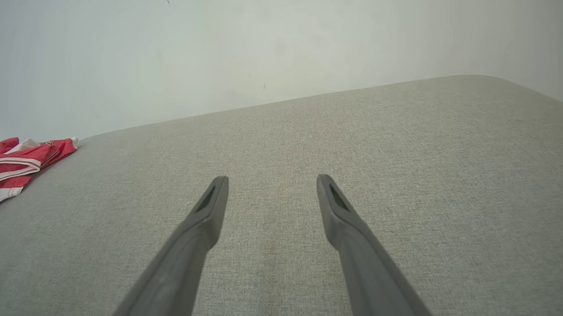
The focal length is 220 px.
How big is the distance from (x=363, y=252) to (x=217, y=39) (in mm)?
649

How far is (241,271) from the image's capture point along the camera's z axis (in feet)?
0.56

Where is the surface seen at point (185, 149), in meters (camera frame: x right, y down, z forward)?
(-0.147, -0.013, 0.336)

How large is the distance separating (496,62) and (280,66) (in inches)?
21.59

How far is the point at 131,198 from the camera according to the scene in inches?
10.33

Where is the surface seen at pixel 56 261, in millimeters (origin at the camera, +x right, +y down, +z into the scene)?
(-240, 109, 213)

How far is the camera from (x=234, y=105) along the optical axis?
26.55 inches

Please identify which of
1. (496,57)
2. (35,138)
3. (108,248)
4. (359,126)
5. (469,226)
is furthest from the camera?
(35,138)

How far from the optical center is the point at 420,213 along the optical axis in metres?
0.18

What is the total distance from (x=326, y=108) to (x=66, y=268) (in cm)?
39.4

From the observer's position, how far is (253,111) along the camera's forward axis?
0.44 m

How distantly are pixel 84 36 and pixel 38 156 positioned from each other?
0.41 m

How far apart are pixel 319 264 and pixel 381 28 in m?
0.58

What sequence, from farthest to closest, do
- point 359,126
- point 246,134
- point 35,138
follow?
point 35,138
point 246,134
point 359,126

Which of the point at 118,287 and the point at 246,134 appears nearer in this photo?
the point at 118,287

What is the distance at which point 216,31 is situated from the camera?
580 mm

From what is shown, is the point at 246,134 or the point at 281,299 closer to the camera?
the point at 281,299

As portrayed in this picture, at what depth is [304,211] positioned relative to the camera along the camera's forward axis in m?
0.20

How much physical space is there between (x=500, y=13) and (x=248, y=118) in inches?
24.79

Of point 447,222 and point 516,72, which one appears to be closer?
point 447,222

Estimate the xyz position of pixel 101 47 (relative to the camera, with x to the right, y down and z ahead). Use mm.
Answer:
(-507, -313, 623)

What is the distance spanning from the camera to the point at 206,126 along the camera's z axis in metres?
0.41

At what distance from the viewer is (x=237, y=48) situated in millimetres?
594
